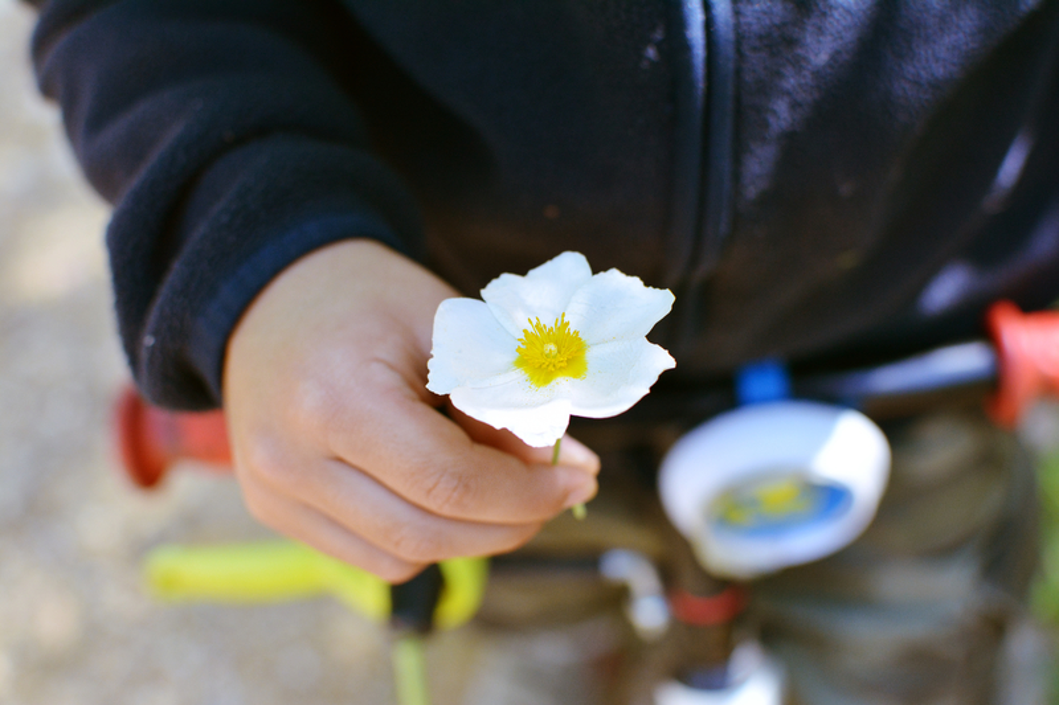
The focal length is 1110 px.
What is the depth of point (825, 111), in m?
0.349
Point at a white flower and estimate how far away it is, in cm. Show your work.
Location: (548, 348)
Endpoints: (429, 372), (667, 311)
Span in the image = sqrt((667 - 429)^2 + (372 - 311)^2) = 246 px
Real span ≈ 5.7 cm
Depth = focal length * real span / span in the image = 1110 * 5.7 / 246 = 25.7 cm
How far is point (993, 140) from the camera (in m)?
0.380
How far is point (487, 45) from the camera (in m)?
0.347
